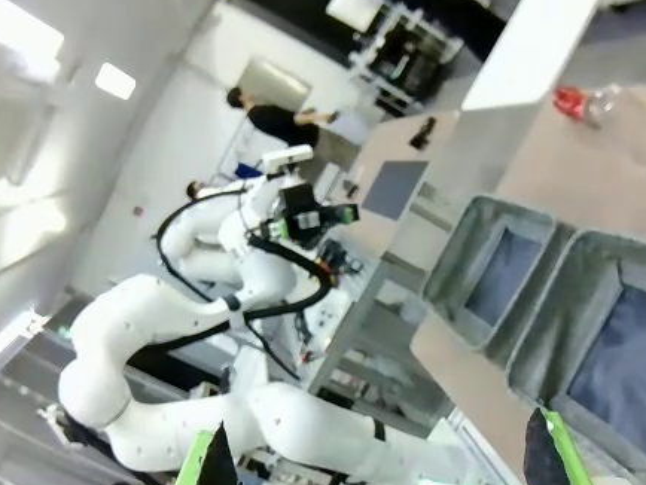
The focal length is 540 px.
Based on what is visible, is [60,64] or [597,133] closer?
[597,133]

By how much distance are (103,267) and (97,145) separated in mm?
1778

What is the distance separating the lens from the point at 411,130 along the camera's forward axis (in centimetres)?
226.4

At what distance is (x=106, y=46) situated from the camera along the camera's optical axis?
369.1 centimetres

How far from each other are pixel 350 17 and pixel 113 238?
136.50 inches

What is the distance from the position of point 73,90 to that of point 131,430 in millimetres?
3377

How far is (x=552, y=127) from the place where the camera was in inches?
37.66

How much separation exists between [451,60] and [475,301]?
174.21 inches

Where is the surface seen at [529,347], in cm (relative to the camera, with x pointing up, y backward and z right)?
(-12.4, -61.8, 24.8)

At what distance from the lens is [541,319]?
61.7 centimetres

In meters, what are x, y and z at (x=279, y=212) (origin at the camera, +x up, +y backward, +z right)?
(0.048, -0.858, -0.069)

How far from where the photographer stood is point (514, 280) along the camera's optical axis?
0.839m

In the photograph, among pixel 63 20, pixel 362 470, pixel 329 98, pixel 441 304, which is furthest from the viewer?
pixel 329 98

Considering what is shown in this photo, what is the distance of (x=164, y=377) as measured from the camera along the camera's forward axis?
605.2 centimetres

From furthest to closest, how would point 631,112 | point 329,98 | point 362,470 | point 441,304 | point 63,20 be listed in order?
point 329,98 > point 63,20 > point 441,304 > point 362,470 > point 631,112

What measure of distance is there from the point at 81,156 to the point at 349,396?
3423mm

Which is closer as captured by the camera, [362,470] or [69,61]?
[362,470]

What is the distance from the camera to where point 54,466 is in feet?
11.142

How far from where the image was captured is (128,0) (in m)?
3.628

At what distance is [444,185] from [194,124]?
4660 millimetres

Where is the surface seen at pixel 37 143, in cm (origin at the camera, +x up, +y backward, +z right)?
(69.6, -330.4, -191.2)

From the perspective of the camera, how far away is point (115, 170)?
18.596 feet

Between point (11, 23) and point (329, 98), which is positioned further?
point (329, 98)
